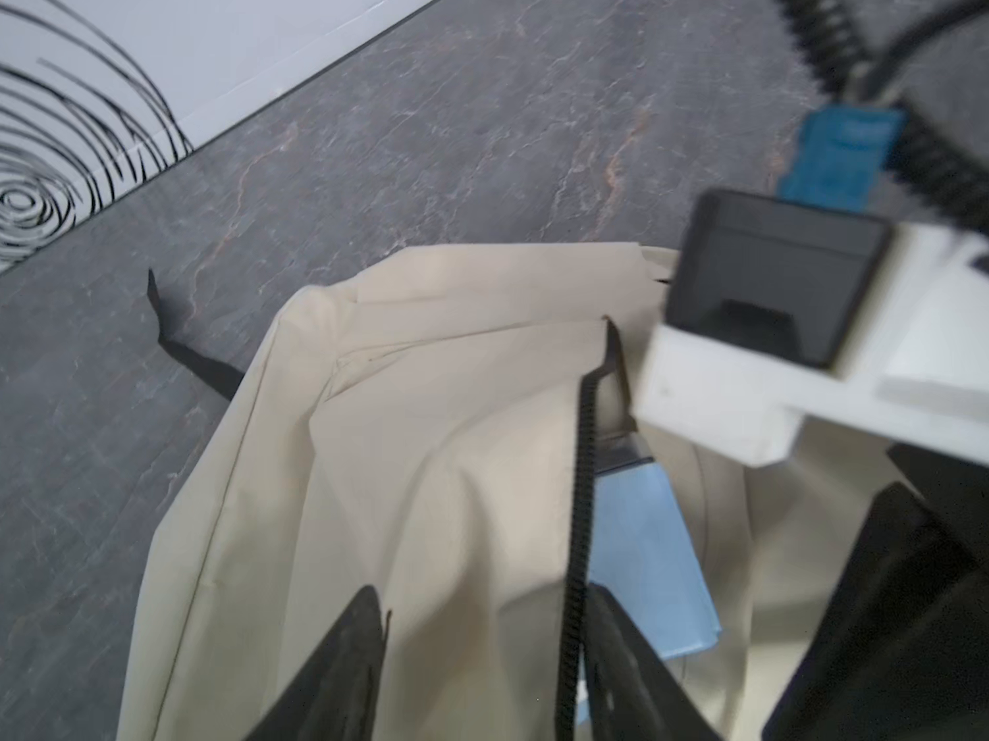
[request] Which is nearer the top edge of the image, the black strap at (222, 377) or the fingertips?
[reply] the black strap at (222, 377)
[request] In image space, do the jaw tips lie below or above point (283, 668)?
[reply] above
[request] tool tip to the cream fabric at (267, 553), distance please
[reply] 15.2 cm
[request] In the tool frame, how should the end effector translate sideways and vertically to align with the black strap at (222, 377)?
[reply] left 17.8 cm / down 6.3 cm
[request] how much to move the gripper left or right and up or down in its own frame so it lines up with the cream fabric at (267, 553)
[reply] left 10.0 cm / down 8.2 cm
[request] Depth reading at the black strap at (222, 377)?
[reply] 30.0 cm
